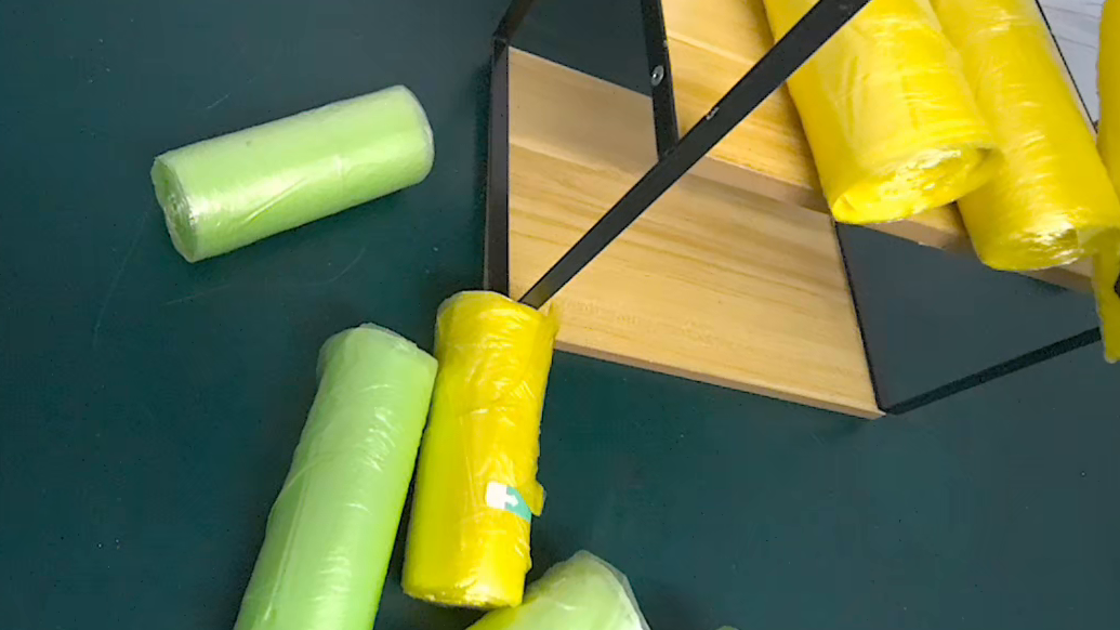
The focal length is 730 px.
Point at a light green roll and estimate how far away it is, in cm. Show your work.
Pixel: (254, 183)
Opposite edges: (163, 213), (429, 124)
Span in pixels = √((429 − 163)² + (213 − 124)²) = 280 px
Physical span ≈ 13.9 cm
Distance from the camera = focal length × physical span / span in pixels = 730 × 13.9 / 280 = 36.2 cm
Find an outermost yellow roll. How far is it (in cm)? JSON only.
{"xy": [882, 97], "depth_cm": 24.9}
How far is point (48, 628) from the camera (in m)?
0.276
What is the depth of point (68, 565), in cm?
28.7
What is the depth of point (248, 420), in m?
0.336
